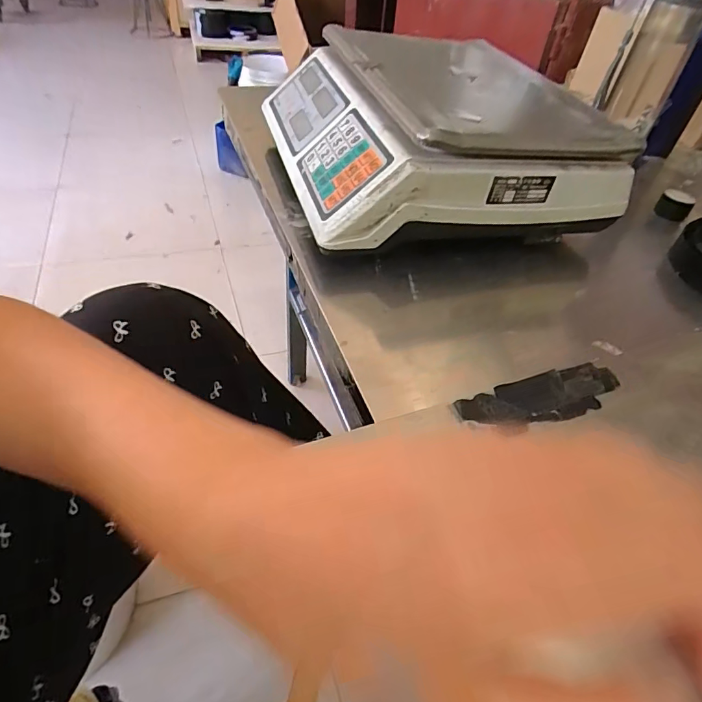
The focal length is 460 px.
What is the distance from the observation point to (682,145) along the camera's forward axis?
2.510 ft

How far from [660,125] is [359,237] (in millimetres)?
577

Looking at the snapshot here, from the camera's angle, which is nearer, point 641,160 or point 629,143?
point 629,143

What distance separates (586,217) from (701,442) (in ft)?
0.80

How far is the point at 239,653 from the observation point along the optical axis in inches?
33.14

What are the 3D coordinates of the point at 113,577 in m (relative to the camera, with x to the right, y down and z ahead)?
(-0.193, 0.184, 0.374)

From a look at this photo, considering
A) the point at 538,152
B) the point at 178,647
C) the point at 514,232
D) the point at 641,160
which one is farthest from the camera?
the point at 178,647

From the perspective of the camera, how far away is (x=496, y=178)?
1.324 feet

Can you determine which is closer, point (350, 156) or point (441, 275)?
point (350, 156)

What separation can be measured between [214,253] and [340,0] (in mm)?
1016

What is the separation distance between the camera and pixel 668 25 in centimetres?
61.0

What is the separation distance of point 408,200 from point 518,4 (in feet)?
2.81

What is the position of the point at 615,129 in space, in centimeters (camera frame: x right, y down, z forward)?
(24.5, -20.5, 42.7)

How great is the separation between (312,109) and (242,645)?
897 millimetres

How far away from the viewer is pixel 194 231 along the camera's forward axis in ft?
6.27

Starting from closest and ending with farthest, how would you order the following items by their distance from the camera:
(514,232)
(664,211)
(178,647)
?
1. (514,232)
2. (664,211)
3. (178,647)

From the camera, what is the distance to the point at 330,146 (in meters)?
0.46

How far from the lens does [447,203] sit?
406 mm

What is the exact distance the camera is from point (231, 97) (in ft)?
2.62

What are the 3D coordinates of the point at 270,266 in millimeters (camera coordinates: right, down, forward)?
(-283, -297, 1626)

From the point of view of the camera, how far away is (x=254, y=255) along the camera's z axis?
65.12 inches

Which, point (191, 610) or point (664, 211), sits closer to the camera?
point (664, 211)

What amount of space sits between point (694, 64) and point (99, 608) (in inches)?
36.84
